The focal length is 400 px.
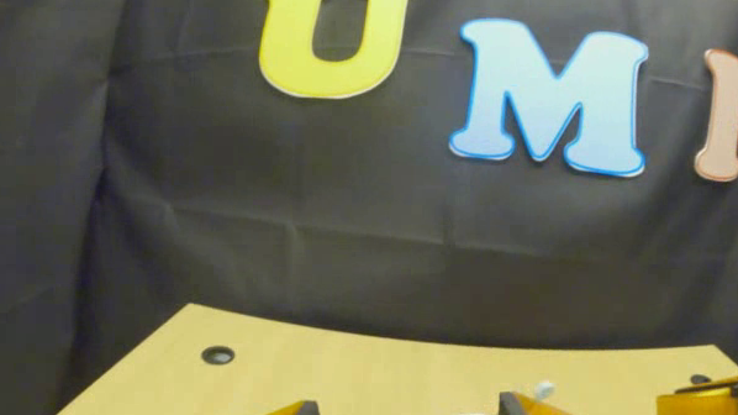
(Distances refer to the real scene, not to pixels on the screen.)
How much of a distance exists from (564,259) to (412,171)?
381 millimetres

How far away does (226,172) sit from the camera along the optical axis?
2.675 feet

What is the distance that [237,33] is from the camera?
0.768m

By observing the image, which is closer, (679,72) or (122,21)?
(679,72)

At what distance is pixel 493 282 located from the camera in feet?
2.528

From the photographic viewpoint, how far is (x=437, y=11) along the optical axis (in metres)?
0.718

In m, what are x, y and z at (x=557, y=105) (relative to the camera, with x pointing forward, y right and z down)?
(0.702, 0.375, -0.239)

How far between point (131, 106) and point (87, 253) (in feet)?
1.394

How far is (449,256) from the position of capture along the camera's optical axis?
2.561ft

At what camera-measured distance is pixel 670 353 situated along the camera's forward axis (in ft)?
2.042

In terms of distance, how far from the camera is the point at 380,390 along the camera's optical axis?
0.533 meters

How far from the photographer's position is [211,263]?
85.2 centimetres

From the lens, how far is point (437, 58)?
2.398 feet

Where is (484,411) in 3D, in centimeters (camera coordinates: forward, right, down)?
(48.2, 16.1, 34.0)

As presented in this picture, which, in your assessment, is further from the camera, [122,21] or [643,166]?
[122,21]

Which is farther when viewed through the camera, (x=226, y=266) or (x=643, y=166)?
(x=226, y=266)

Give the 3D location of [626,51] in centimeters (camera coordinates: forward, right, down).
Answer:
(64.1, 53.6, -39.1)

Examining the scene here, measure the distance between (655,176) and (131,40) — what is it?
131.9 cm

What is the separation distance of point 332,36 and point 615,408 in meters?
0.962

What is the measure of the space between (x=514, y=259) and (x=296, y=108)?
0.574m

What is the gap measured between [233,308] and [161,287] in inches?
8.58
